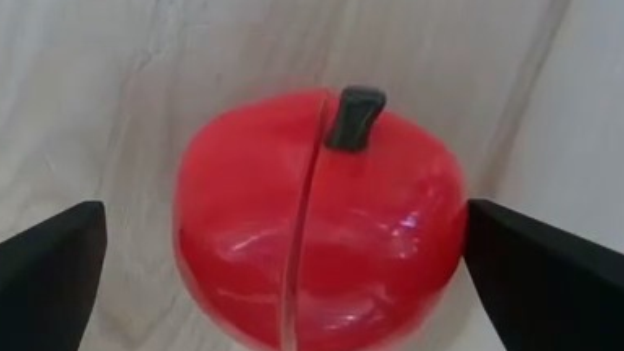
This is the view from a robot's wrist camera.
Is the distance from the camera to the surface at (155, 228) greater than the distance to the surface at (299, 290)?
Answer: Yes
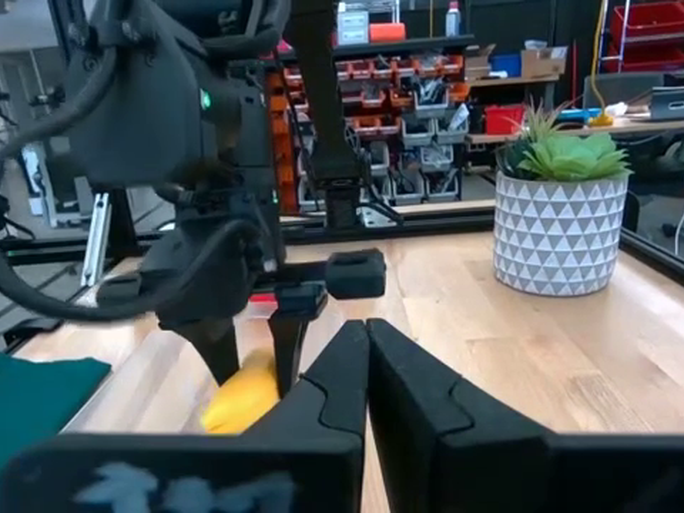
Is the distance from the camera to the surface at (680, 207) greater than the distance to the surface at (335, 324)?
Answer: Yes
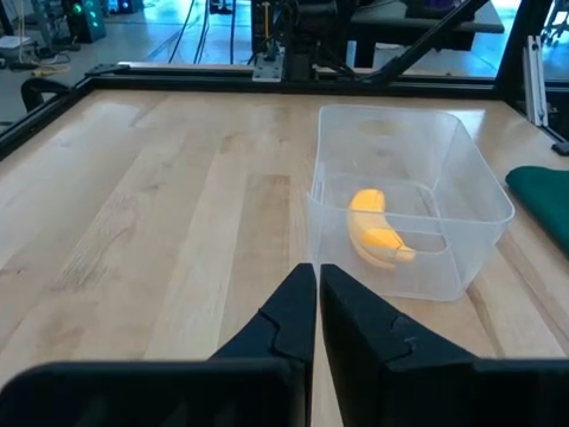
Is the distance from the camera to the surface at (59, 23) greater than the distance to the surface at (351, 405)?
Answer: Yes
